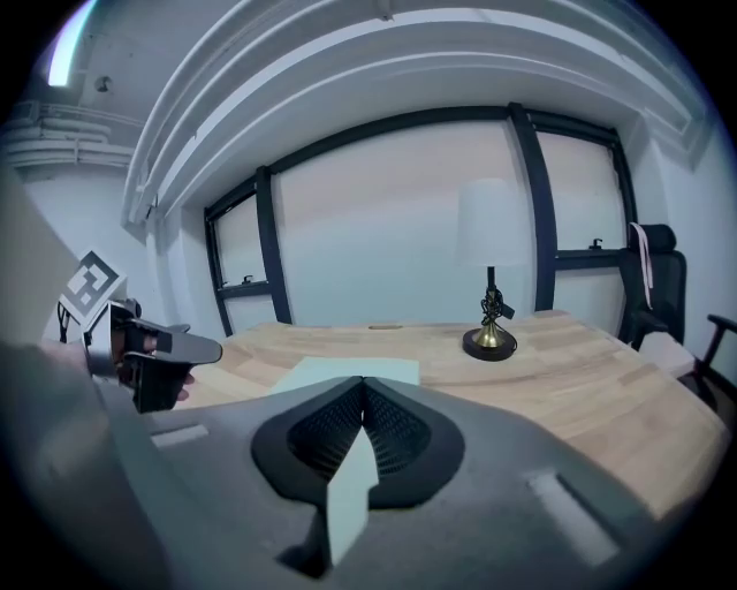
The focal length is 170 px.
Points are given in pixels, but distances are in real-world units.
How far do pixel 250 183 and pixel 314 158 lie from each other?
55.6 centimetres

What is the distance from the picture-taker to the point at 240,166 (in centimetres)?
85.9

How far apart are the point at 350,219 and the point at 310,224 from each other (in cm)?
27.1

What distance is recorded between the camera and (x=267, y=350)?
0.50 meters

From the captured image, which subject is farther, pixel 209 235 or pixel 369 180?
pixel 209 235

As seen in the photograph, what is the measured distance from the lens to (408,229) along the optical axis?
847 mm

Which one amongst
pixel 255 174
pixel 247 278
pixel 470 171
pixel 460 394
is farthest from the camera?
pixel 247 278

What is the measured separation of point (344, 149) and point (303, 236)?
587mm

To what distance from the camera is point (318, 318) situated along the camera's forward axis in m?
1.13

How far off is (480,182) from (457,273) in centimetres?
62.6

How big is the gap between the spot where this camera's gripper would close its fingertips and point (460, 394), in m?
0.25

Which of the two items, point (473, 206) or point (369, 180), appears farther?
point (369, 180)

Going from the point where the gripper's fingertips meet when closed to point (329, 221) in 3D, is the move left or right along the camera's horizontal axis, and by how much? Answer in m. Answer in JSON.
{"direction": "left", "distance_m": 0.211}

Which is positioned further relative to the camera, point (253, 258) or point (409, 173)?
point (253, 258)

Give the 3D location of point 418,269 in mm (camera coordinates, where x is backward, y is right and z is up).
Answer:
(-873, 264, 122)

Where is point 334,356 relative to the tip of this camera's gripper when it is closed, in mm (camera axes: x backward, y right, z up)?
(-331, -79, -115)

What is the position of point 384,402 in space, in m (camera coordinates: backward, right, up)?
(-0.082, 0.009, -0.058)

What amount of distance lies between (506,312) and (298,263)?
1.10 metres

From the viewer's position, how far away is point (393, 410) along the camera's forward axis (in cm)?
7.6

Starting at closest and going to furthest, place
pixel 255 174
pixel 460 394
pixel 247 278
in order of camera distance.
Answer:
pixel 460 394
pixel 255 174
pixel 247 278

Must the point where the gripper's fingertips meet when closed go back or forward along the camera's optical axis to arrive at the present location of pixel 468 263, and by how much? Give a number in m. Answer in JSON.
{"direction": "forward", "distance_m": 0.193}

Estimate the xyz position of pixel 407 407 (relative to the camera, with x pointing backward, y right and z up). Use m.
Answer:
(-0.070, 0.018, -0.052)

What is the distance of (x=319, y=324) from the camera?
44.77 inches

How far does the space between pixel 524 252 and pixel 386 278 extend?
0.71m

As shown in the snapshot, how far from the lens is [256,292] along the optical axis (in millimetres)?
1224

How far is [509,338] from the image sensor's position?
33.2cm

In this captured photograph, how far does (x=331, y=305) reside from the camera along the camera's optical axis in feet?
3.54
